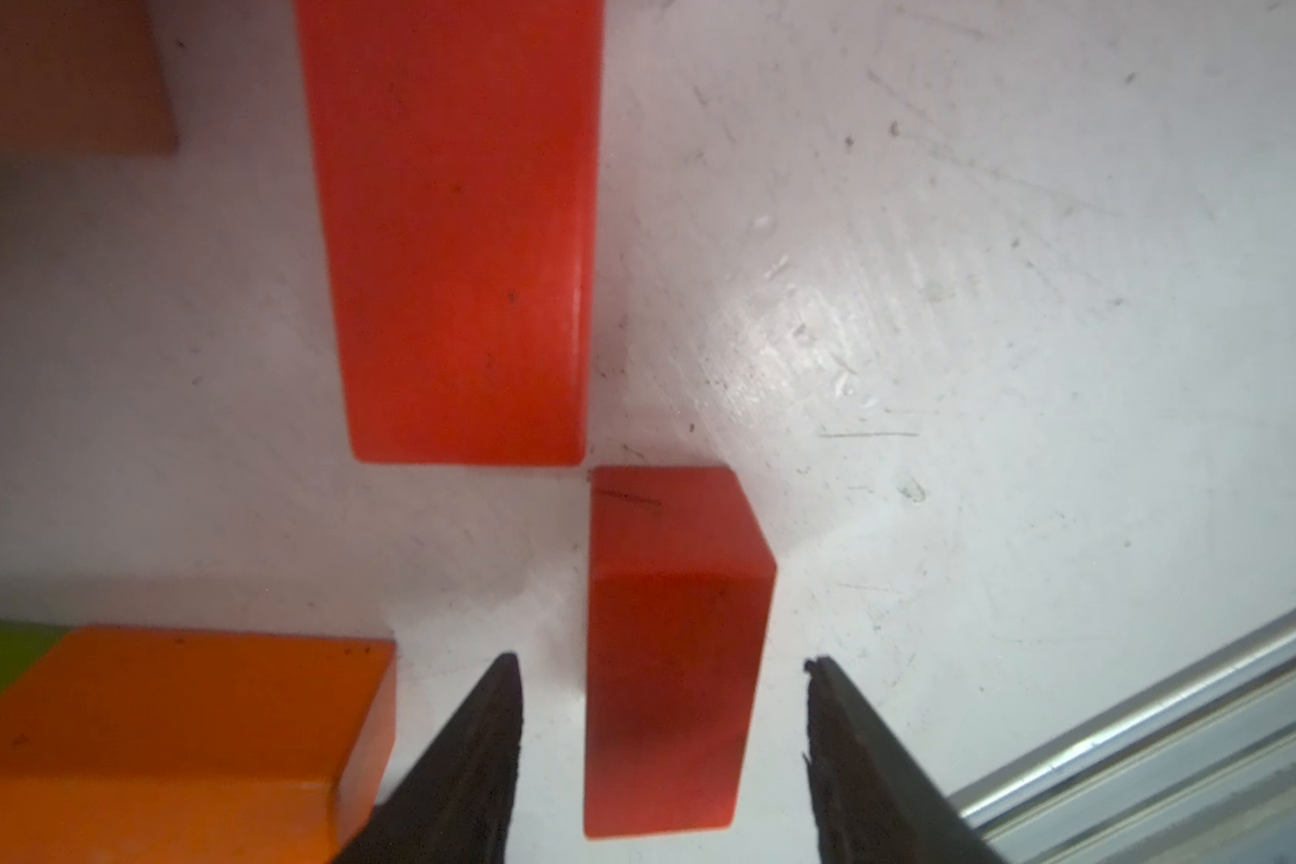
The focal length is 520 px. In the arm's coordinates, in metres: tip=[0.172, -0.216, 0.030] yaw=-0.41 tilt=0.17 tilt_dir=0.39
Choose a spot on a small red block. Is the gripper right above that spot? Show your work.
Small red block: pixel (673, 580)
Where the gripper would land: (659, 685)
Error right in the picture ~ 0.001 m
Error up in the picture ~ 0.028 m
Picture right, in the arm's axes = (cos(yaw), sin(yaw)) = (cos(-0.41), sin(-0.41)) = (0.917, -0.399)
Picture up, in the arm's axes = (-sin(yaw), cos(yaw)) = (0.399, 0.917)
Move = error right * picture right + error up * picture up = 0.001 * (0.917, -0.399) + 0.028 * (0.399, 0.917) = (0.012, 0.025) m
Goal = tip + move = (0.172, -0.216) + (0.012, 0.025) = (0.184, -0.191) m
Distance to move = sqrt(0.012**2 + 0.025**2) = 0.028 m
Lined up (within 0.02 m)? 0.028 >= 0.02, so no
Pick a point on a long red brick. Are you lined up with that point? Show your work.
Long red brick: pixel (459, 201)
Where the gripper would land: (659, 685)
Error right in the picture ~ -0.023 m
Error up in the picture ~ 0.080 m
Picture right, in the arm's axes = (cos(yaw), sin(yaw)) = (cos(-0.41), sin(-0.41)) = (0.917, -0.399)
Picture up, in the arm's axes = (-sin(yaw), cos(yaw)) = (0.399, 0.917)
Move = error right * picture right + error up * picture up = -0.023 * (0.917, -0.399) + 0.080 * (0.399, 0.917) = (0.011, 0.083) m
Goal = tip + move = (0.172, -0.216) + (0.011, 0.083) = (0.183, -0.133) m
Distance to move = sqrt(0.011**2 + 0.083**2) = 0.084 m
Lined up (within 0.02 m)? 0.084 >= 0.02, so no
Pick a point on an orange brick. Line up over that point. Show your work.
Orange brick: pixel (153, 732)
Where the gripper would land: (659, 685)
Error right in the picture ~ -0.085 m
Error up in the picture ~ 0.001 m
Picture right, in the arm's axes = (cos(yaw), sin(yaw)) = (cos(-0.41), sin(-0.41)) = (0.917, -0.399)
Picture up, in the arm's axes = (-sin(yaw), cos(yaw)) = (0.399, 0.917)
Move = error right * picture right + error up * picture up = -0.085 * (0.917, -0.399) + 0.001 * (0.399, 0.917) = (-0.078, 0.035) m
Goal = tip + move = (0.172, -0.216) + (-0.078, 0.035) = (0.094, -0.181) m
Distance to move = sqrt((-0.078)**2 + 0.035**2) = 0.085 m
Lined up to begin with (within 0.02 m)? 0.085 >= 0.02, so no
